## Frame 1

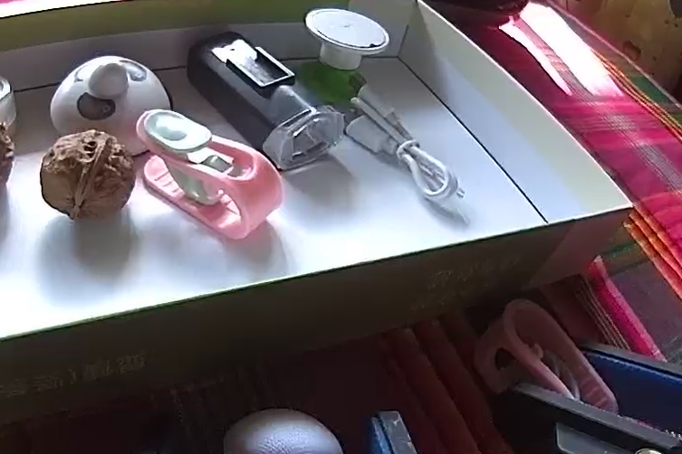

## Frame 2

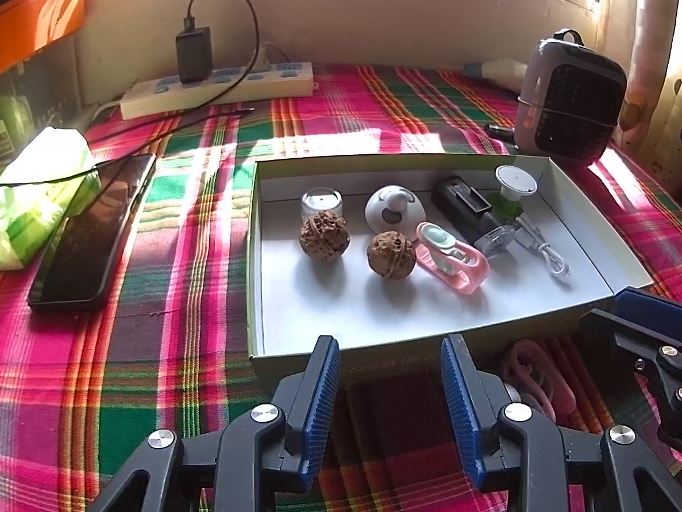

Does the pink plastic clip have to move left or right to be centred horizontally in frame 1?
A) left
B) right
B
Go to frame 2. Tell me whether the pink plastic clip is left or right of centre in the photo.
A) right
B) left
A
